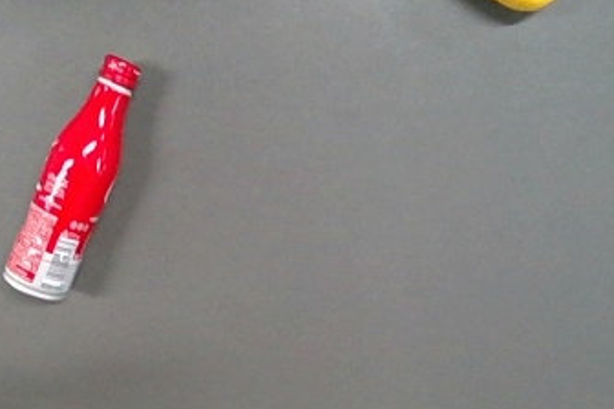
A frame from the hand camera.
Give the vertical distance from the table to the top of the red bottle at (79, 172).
4.9 cm
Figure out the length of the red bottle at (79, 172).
18.5 cm
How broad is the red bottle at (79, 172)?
5.0 cm
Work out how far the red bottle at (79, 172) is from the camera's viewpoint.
50.9 cm
